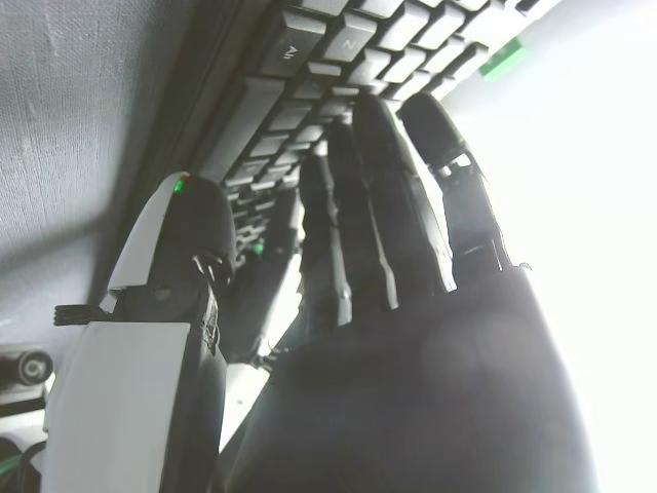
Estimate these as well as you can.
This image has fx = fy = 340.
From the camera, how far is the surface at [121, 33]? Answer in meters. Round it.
0.08 m
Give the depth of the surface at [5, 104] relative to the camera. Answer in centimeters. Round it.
8 cm
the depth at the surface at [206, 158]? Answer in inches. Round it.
5 in
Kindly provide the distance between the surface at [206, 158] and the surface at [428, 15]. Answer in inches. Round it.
4 in
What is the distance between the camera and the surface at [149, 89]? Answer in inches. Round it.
4 in
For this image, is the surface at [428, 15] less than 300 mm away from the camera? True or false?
true
